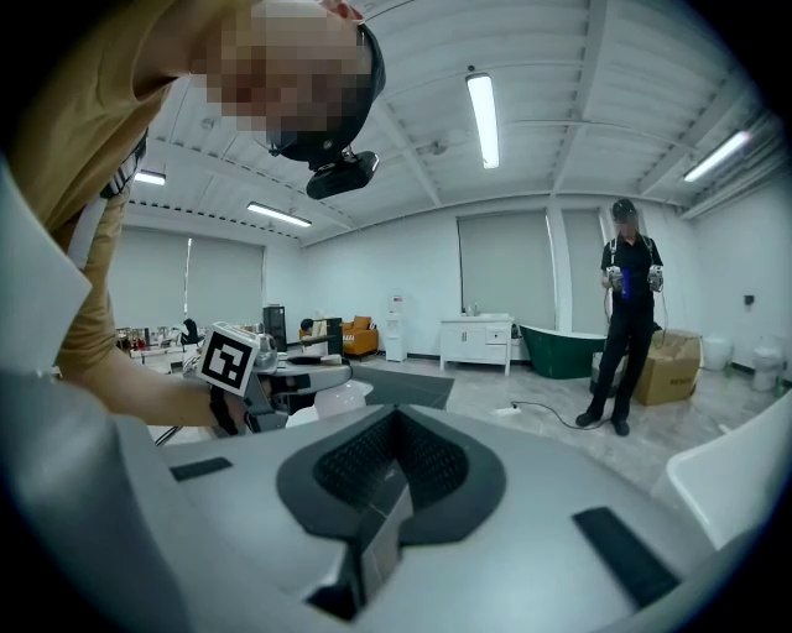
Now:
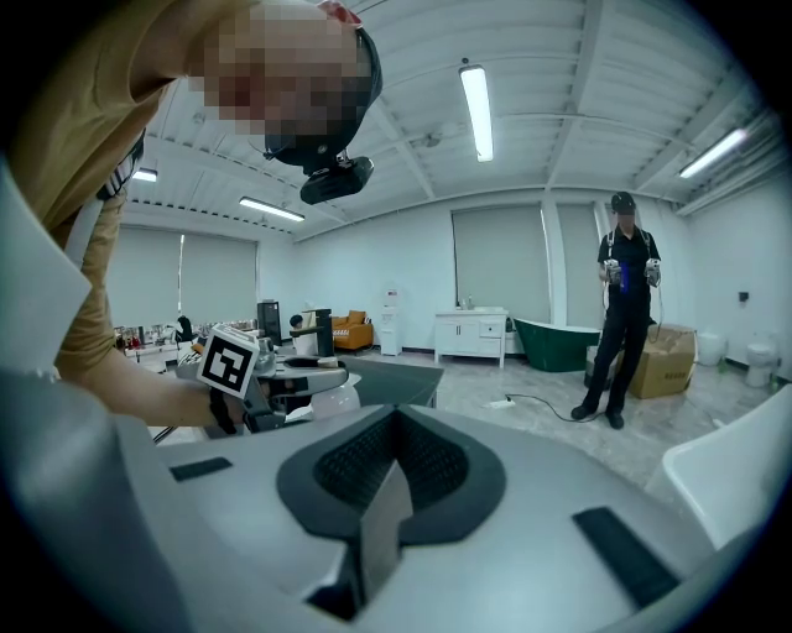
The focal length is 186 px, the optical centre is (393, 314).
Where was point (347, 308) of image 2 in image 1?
[352, 313]
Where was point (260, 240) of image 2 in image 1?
[267, 245]
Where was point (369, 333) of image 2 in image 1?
[374, 338]
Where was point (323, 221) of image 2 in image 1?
[330, 227]
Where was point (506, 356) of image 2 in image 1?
[512, 363]
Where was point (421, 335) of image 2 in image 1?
[426, 341]
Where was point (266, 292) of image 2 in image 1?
[272, 296]
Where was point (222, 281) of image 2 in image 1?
[228, 284]
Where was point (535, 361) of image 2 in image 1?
[540, 368]
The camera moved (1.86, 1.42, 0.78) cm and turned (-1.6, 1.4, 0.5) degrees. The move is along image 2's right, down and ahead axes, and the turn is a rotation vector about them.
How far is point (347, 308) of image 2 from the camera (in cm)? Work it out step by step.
Match in image 1: (352, 313)
Lens distortion: small
With the camera's turn undone = (352, 313) rotated by (1.6, -1.4, -0.5) degrees = (347, 308)
Parallax in x = 347 - 347 = 0 px, too small to triangulate
Depth ≈ 387.7 cm
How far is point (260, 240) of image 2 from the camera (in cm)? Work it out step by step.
Match in image 1: (267, 245)
Lens distortion: too large to triangulate
Depth ≈ 369.1 cm
